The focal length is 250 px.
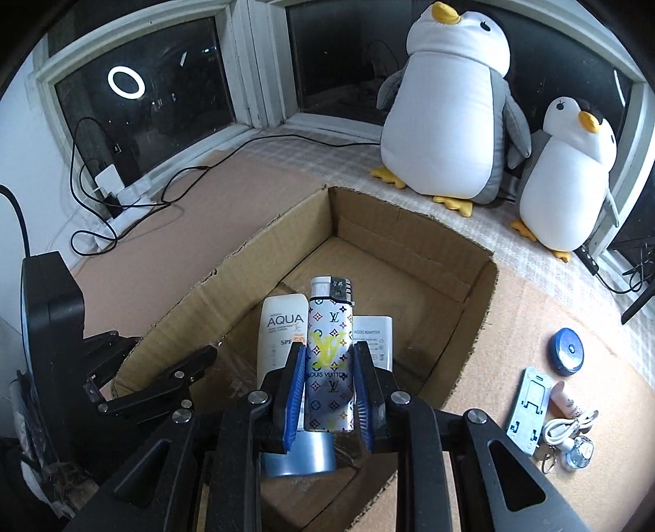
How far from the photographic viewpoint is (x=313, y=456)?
119 mm

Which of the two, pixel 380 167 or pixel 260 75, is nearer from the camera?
pixel 380 167

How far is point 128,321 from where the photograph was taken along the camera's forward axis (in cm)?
22.4

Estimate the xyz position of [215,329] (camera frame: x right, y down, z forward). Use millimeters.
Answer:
(-95, 38, 196)

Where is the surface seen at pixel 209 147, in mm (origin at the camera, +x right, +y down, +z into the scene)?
(-262, -303, 451)

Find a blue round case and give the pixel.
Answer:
(567, 351)

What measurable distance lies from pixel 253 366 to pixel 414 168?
0.934ft

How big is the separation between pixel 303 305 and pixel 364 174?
24.6 cm

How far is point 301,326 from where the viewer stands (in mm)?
183

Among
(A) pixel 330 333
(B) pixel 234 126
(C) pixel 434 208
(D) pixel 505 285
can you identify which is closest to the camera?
(A) pixel 330 333

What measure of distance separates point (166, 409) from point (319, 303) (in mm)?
115

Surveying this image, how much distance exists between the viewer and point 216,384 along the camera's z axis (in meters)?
0.18

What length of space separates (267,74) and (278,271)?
0.48m

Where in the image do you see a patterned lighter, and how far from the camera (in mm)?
(330, 360), 112 mm

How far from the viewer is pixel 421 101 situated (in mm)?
221

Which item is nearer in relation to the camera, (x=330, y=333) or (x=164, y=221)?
(x=330, y=333)

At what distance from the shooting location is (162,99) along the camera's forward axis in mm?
324

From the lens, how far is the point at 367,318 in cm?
17.7

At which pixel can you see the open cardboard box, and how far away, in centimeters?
(414, 250), 21.2 centimeters

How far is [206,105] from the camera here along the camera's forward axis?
0.41 metres

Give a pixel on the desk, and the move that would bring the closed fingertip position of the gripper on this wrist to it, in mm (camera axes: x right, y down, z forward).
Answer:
(512, 327), offset (173, 4, 62)
